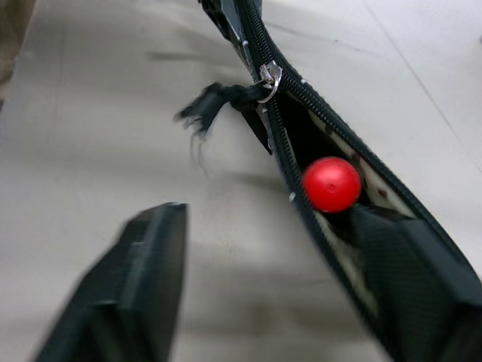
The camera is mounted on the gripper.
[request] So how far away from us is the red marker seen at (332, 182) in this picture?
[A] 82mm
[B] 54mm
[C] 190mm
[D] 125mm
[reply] [D] 125mm
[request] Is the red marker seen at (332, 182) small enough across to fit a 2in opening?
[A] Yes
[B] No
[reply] [A] Yes
